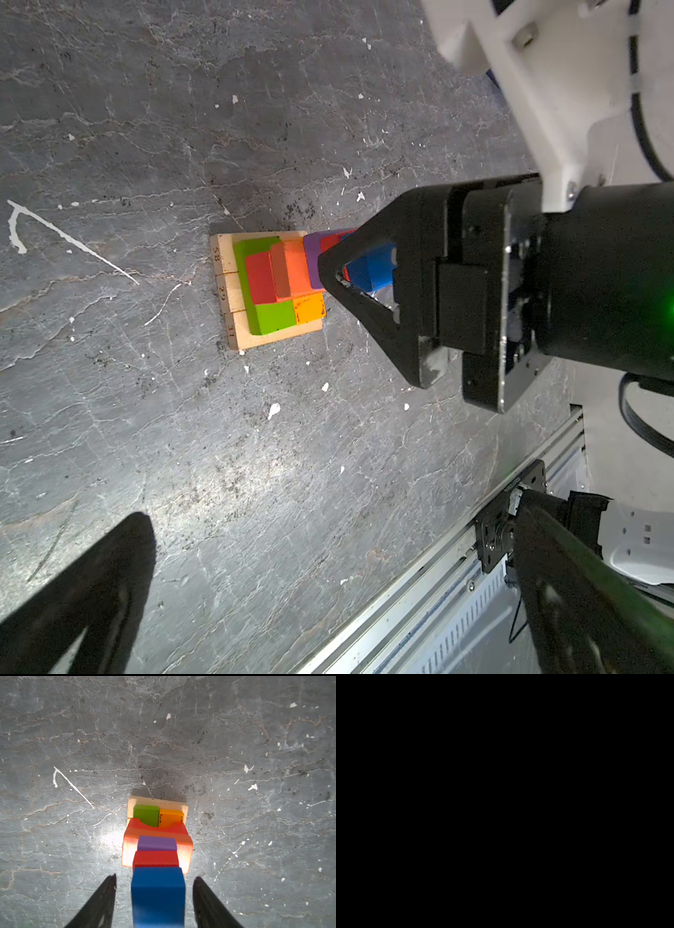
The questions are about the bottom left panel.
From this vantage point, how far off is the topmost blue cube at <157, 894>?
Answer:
7.6 cm
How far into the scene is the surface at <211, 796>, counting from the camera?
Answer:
18.9 cm
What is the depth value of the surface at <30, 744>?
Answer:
16.0 cm
